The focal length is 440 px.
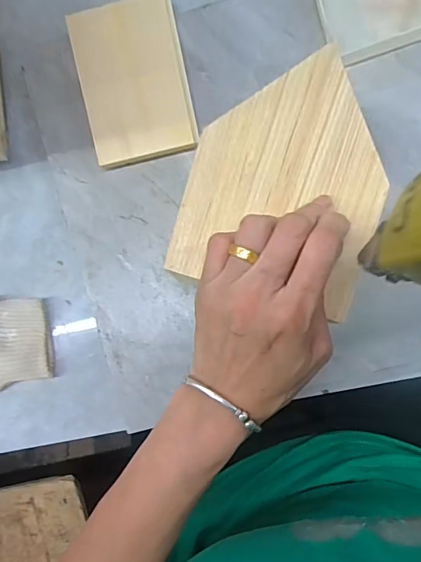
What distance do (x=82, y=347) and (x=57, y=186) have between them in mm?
130

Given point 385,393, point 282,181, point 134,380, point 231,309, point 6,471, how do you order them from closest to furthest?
point 231,309
point 282,181
point 134,380
point 385,393
point 6,471

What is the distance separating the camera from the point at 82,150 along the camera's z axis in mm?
373

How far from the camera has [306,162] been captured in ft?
0.935

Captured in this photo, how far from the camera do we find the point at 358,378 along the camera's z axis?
1.150ft

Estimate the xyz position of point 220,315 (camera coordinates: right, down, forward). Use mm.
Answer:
(6, 22, 240)

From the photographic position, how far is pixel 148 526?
0.237 metres

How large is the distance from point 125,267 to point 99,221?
0.136ft

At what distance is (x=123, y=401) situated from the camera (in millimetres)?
354

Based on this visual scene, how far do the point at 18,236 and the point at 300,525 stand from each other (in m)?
0.317

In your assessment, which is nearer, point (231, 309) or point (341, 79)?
point (231, 309)

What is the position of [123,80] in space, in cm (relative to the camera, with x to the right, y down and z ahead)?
(-6.4, -14.0, 36.2)

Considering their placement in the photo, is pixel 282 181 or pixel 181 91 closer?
pixel 282 181

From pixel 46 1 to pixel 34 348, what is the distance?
0.271m

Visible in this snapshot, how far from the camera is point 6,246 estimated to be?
1.264 ft

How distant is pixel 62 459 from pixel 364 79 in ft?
3.393

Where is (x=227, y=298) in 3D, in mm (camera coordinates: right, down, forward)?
(10, 13, 237)

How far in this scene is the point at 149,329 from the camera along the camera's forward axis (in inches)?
14.07

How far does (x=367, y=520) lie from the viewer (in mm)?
240

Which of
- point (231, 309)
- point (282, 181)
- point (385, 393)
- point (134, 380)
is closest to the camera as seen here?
point (231, 309)

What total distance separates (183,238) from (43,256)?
15.4cm

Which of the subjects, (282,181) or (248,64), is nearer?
(282,181)

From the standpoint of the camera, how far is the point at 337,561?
0.204m
